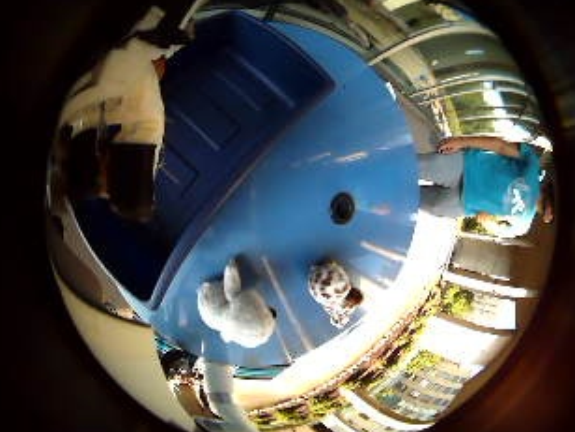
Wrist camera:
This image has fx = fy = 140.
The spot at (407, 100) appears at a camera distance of 123 cm.
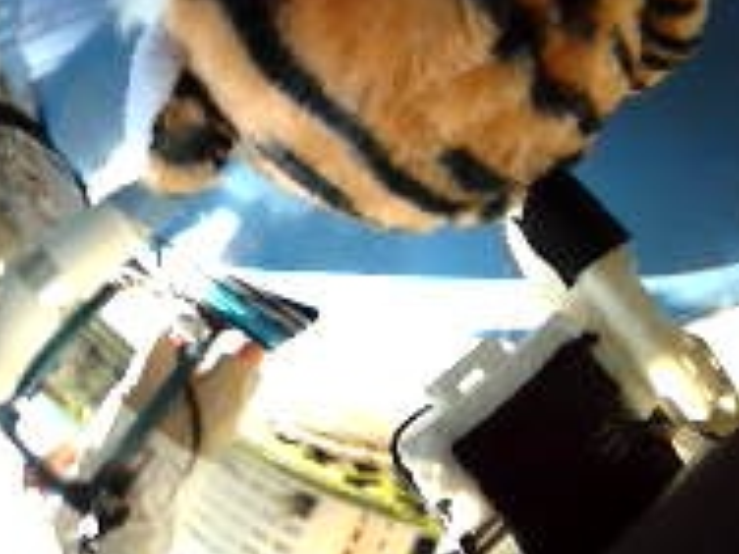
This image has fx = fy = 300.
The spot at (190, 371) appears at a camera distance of 77 cm.
